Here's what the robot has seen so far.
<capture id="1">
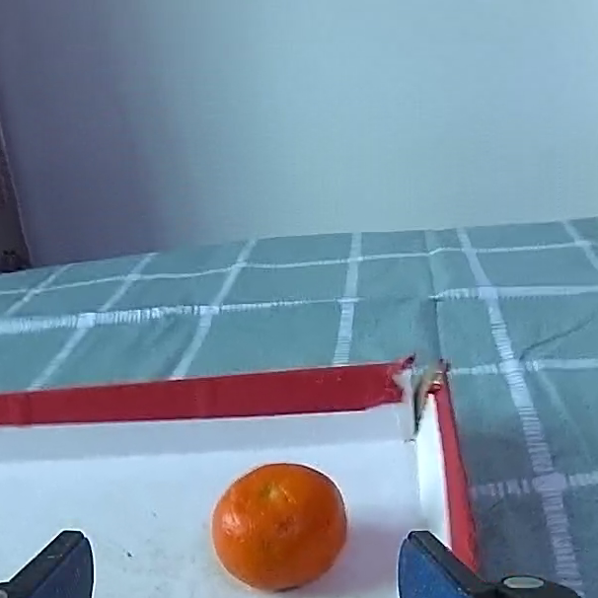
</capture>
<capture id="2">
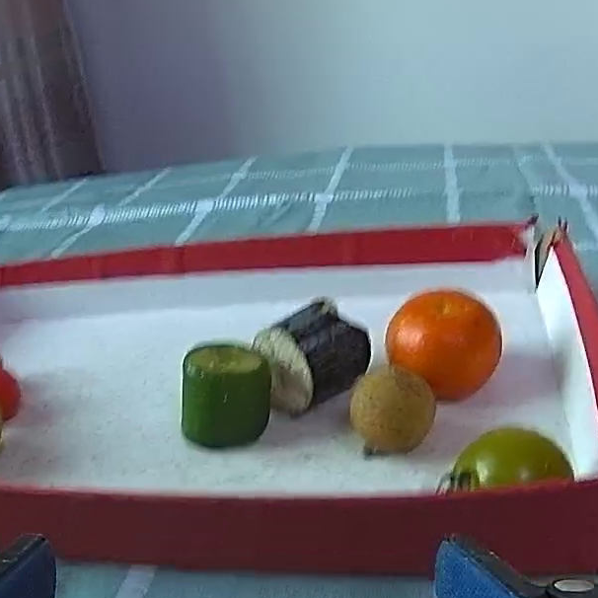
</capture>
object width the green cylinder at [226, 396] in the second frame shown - 0.03 meters
